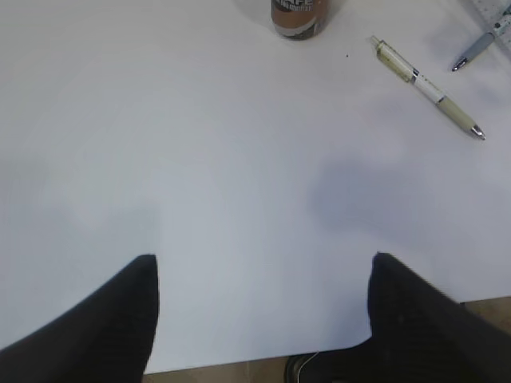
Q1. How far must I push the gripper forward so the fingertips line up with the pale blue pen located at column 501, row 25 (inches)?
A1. 12.9 inches

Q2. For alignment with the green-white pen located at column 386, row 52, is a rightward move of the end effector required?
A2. Yes

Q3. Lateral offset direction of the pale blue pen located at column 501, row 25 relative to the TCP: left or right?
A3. Right

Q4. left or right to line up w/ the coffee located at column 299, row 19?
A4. Right

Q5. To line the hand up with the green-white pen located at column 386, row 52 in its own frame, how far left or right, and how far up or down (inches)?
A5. Right 5.0 inches, up 1.9 inches

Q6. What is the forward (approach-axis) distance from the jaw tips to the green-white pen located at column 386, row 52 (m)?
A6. 0.316 metres

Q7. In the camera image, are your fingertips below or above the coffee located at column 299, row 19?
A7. Below

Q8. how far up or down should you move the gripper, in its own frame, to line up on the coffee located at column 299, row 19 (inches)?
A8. Up 3.1 inches

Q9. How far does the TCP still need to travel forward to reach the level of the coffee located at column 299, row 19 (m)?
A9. 0.305 metres

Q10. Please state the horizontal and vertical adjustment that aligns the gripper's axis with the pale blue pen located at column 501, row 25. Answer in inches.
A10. Right 9.5 inches, up 2.9 inches

